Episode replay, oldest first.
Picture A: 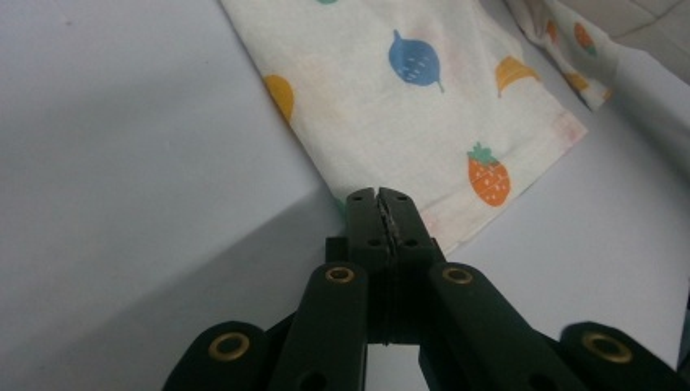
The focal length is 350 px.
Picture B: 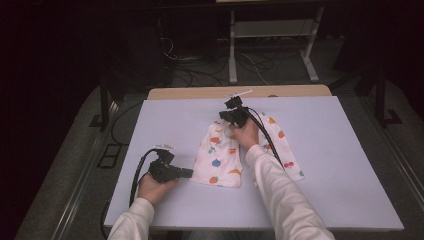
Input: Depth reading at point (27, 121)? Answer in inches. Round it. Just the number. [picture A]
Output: 3
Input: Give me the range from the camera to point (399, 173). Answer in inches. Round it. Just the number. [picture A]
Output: 5
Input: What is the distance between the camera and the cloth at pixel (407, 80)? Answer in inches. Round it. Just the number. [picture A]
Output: 6
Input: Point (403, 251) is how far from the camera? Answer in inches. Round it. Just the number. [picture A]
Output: 3
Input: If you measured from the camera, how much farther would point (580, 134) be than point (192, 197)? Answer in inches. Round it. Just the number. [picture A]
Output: 4
